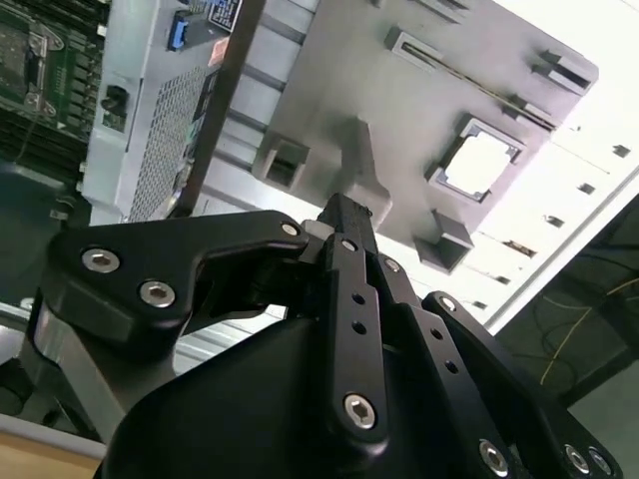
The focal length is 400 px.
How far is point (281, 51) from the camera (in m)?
0.311
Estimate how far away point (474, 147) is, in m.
0.324
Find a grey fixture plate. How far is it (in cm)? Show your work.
Location: (346, 75)
Edge pixels: (298, 56), (530, 159)
Size in the image = sqrt((530 - 298)**2 + (159 - 56)**2) = 254 px
True size ~ 21.5 cm
Distance = focal length * true size / size in the image = 400 * 21.5 / 254 = 33.9 cm
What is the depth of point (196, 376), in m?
0.065
